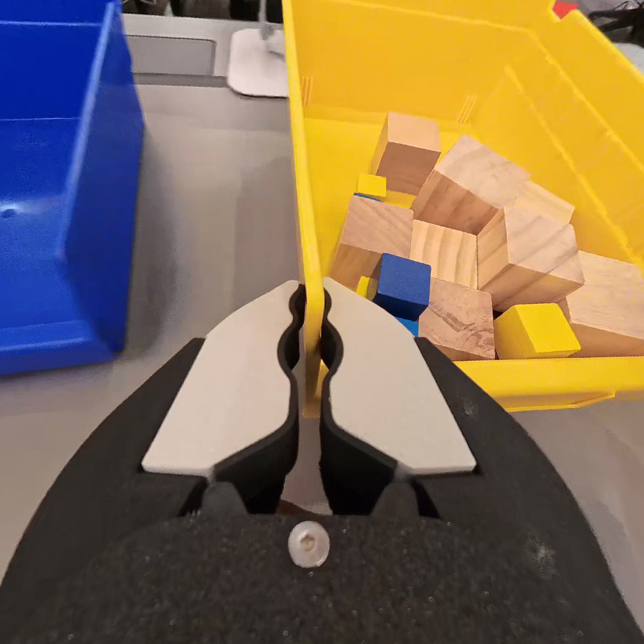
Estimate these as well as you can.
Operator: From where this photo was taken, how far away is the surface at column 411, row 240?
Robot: Around 7.6 inches
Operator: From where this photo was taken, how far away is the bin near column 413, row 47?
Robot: Around 10.6 inches
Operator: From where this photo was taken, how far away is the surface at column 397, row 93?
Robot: Around 11.6 inches
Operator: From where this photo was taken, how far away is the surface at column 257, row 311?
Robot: Around 4.1 inches
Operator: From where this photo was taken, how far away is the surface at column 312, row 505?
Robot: Around 7.5 inches
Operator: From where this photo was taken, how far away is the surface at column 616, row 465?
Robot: Around 8.7 inches
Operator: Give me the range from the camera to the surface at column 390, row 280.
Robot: Around 6.3 inches
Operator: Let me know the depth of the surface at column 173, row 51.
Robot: Around 16.0 inches
